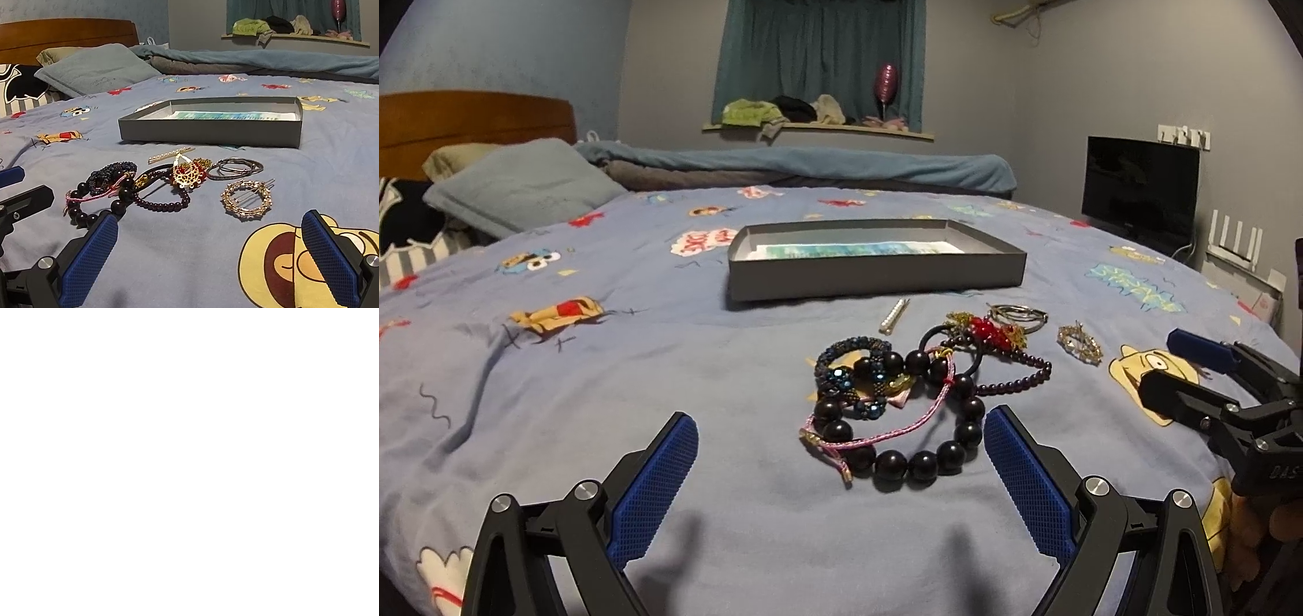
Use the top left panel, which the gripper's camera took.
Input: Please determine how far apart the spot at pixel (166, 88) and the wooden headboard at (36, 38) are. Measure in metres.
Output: 0.975 m
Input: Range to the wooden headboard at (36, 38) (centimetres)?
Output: 104.5 cm
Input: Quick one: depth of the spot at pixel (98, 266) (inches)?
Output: 3.3 in
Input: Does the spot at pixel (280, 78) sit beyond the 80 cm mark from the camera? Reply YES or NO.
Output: YES
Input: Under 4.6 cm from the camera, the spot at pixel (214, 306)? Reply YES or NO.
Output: NO
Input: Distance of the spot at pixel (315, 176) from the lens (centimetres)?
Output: 19.9 cm
